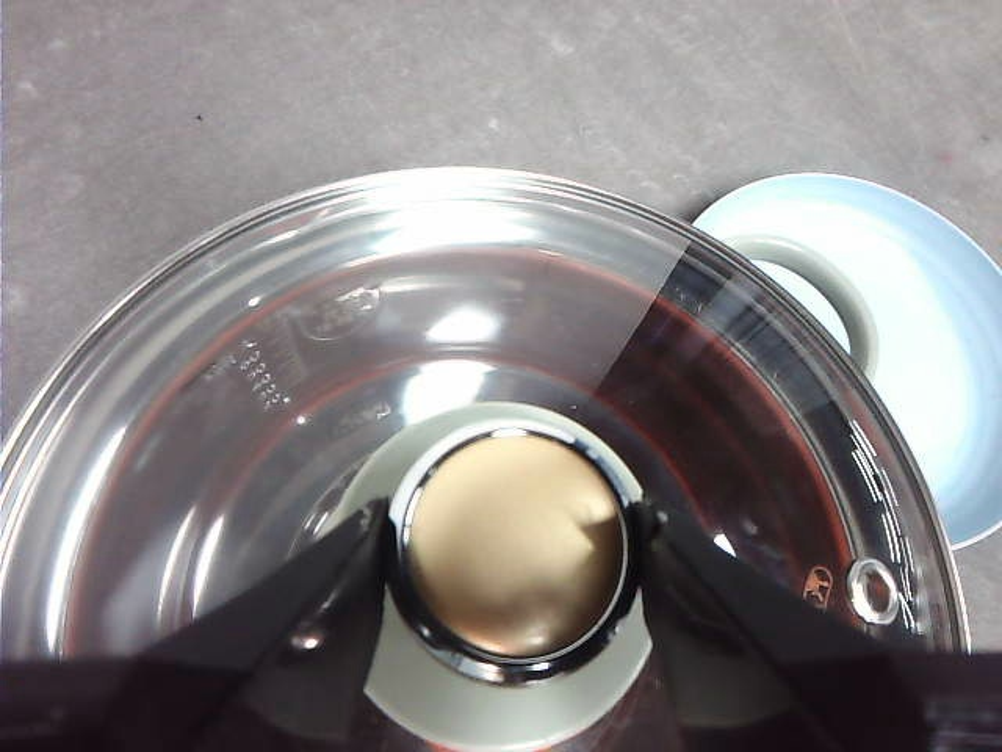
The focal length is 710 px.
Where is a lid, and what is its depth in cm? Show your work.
Pixel: (196, 442)
Edges: (24, 416), (880, 406)
Apparent size = √((880 − 24)² + (416 − 406)²) = 856 px
Actual size ≈ 22.0 cm
Depth = focal length × actual size / apparent size = 710 × 22.0 / 856 = 18.2 cm
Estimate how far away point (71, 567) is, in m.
0.175
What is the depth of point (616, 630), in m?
0.117
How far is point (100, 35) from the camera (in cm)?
39.4
